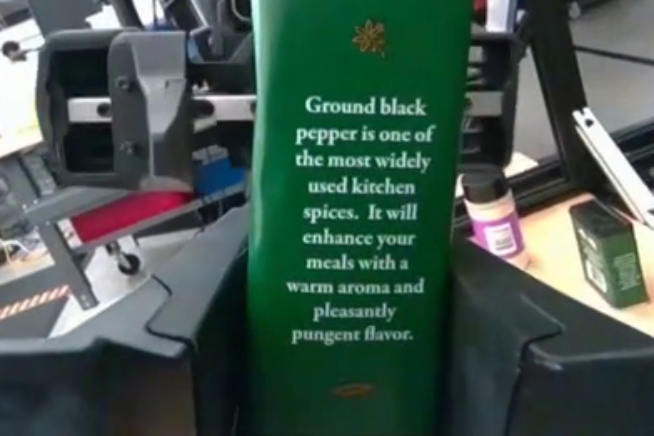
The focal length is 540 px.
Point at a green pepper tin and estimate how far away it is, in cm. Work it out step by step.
Position in the image: (362, 139)
Edges: (254, 158), (459, 158)
Size in the image = 459 − 254 = 205 px
Real size ≈ 2.7 cm
Depth = focal length × real size / size in the image = 540 × 2.7 / 205 = 7.1 cm
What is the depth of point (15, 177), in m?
2.301
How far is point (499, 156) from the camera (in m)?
0.222
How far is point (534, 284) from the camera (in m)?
0.072
